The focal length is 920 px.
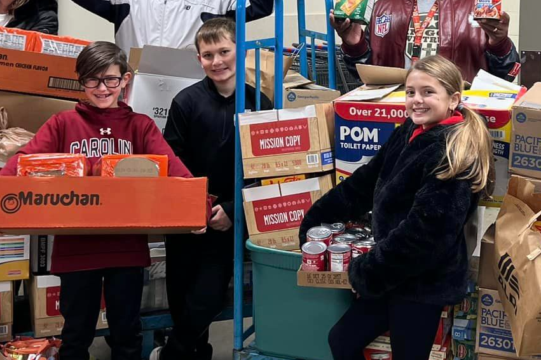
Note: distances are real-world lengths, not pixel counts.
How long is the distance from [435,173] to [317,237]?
20.3 inches

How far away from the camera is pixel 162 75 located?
11.7 feet

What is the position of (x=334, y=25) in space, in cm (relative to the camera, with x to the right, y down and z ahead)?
(26, -62, 368)

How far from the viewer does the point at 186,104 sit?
3324 mm

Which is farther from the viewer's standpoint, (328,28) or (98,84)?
(328,28)

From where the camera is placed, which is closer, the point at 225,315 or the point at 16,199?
the point at 16,199

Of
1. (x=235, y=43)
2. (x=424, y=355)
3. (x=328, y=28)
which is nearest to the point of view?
(x=424, y=355)

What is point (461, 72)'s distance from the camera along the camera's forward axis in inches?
146

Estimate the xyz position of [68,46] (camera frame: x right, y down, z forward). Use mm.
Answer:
(-724, -482, 3348)

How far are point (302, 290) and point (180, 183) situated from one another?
0.54 m

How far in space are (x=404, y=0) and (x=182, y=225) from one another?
1.58 m

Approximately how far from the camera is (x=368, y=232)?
2961 millimetres

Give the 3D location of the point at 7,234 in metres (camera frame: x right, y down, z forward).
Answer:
(-0.81, 0.17, 2.95)

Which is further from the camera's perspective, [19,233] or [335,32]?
[335,32]

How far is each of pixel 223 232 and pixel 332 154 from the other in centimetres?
51

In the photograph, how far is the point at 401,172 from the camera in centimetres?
260

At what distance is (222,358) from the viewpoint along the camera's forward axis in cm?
393

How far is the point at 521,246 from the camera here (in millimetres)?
2296

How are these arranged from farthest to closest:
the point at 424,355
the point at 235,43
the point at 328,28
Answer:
the point at 328,28 > the point at 235,43 > the point at 424,355

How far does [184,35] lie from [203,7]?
14 centimetres

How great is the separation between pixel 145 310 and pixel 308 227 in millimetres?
990

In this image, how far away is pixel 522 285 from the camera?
2.30m

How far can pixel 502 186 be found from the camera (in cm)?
285
